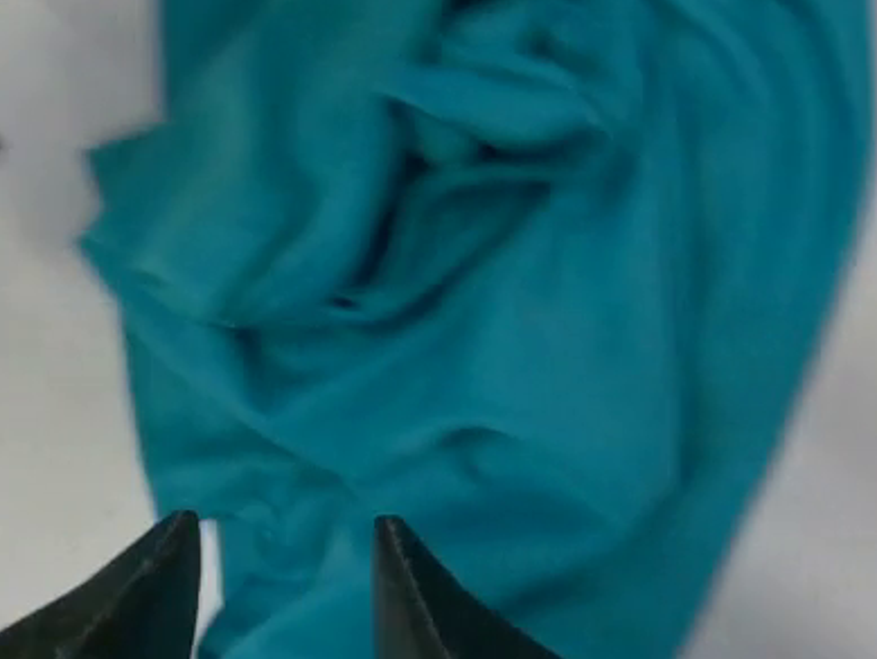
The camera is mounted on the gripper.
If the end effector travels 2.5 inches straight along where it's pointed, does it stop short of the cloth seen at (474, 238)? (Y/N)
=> Y
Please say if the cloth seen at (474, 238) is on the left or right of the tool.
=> right
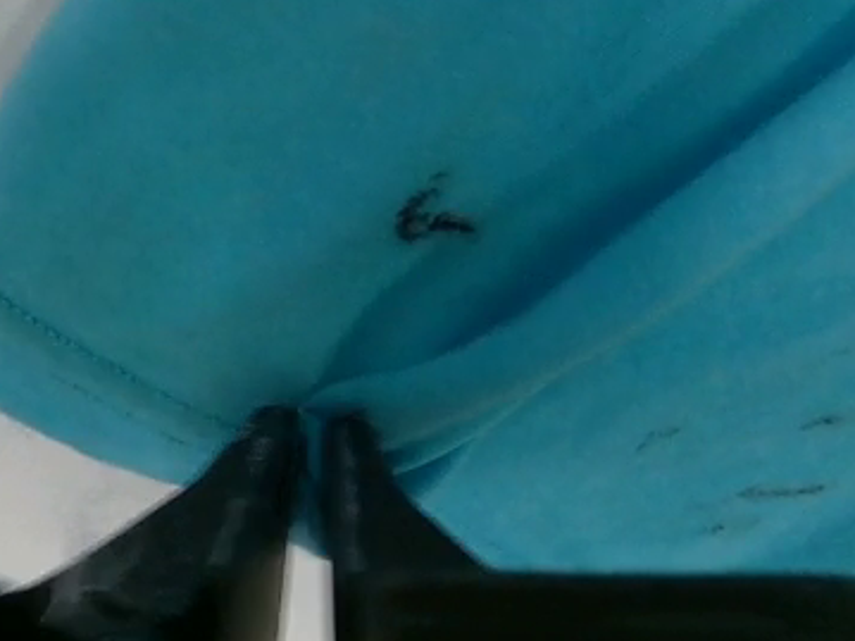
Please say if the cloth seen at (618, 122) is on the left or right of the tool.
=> right
